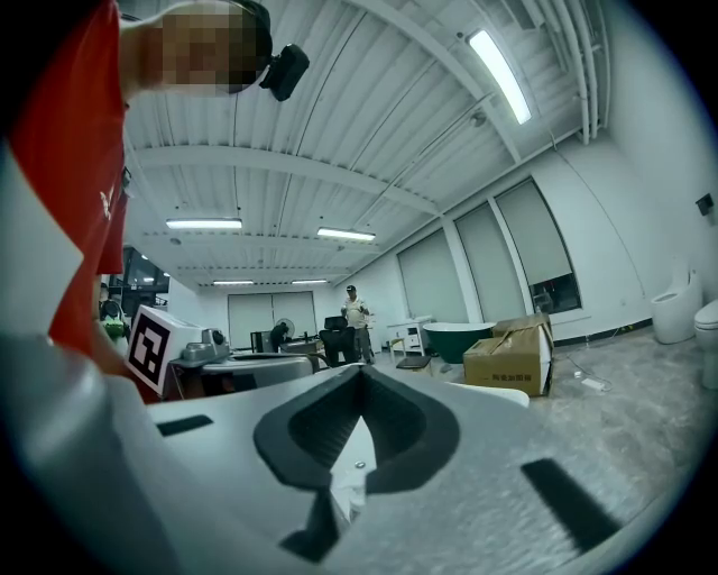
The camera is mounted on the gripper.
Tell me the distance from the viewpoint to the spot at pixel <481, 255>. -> roughly 2723 millimeters
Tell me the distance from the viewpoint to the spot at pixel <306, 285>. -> roughly 5445 millimeters
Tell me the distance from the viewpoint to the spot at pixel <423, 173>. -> roughly 2293 millimeters
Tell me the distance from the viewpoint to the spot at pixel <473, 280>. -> roughly 2877 millimeters
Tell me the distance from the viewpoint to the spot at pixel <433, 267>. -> roughly 3643 millimeters
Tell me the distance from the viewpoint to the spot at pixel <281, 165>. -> roughly 1655 millimeters
